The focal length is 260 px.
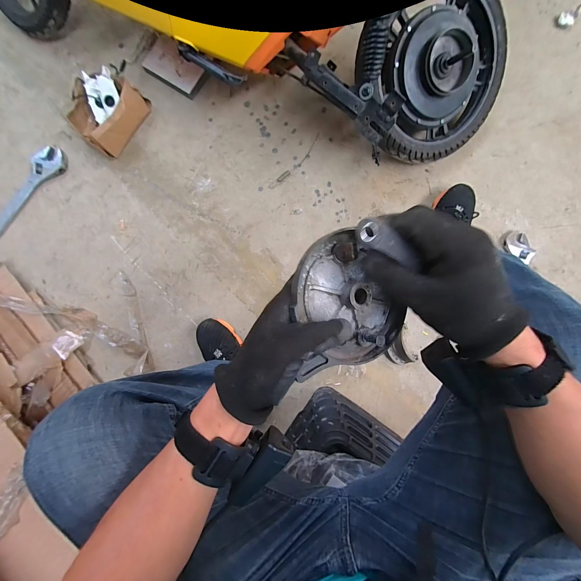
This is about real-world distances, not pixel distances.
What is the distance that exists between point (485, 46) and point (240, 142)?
0.65 meters

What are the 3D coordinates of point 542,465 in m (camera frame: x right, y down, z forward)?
(0.215, 0.150, 0.224)

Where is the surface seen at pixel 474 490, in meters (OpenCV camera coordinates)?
(0.203, 0.221, 0.288)

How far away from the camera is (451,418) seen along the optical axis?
0.33 m

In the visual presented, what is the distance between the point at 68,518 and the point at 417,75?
92.0cm

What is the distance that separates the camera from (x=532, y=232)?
69.0 centimetres

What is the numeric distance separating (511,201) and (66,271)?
4.117ft

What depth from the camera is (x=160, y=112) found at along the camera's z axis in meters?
0.79

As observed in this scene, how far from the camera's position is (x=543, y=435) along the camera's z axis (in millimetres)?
210

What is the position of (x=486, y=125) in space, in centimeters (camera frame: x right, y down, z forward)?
(55.2, -46.4, 73.7)

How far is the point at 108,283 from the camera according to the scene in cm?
74.6

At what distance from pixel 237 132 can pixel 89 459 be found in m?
0.82

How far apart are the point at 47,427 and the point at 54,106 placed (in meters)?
1.03

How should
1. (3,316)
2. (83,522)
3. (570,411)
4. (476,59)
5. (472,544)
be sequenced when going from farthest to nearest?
(3,316)
(476,59)
(472,544)
(83,522)
(570,411)

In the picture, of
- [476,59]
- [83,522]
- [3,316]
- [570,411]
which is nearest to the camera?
[570,411]

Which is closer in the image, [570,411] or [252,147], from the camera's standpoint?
[570,411]

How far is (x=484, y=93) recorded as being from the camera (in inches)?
26.05

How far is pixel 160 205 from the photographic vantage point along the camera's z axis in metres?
0.76

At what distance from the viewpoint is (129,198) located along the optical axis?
2.518 feet

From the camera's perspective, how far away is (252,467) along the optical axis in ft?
0.80

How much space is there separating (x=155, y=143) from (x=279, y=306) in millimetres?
812

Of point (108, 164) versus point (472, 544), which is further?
point (108, 164)

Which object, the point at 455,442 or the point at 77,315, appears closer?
the point at 455,442
